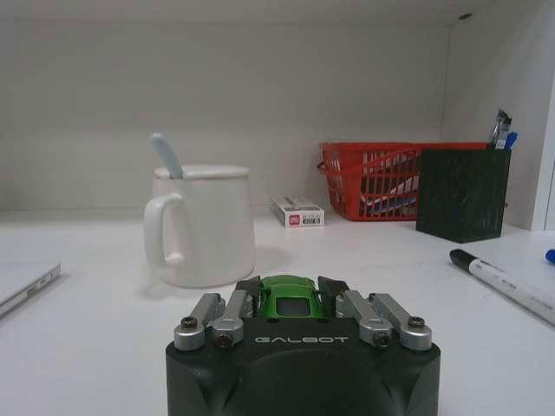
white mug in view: Yes
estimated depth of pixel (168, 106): 0.603 m
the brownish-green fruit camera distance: Not in frame
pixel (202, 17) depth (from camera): 0.556 m
